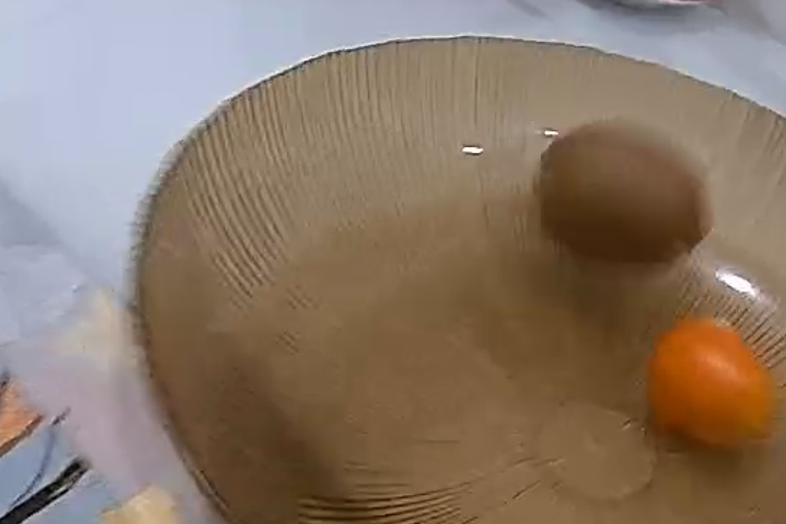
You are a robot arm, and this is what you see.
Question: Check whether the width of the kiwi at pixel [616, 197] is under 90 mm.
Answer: yes

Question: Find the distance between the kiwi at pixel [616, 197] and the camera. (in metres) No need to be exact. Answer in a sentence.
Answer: The kiwi at pixel [616, 197] appears at a camera distance of 0.30 m.

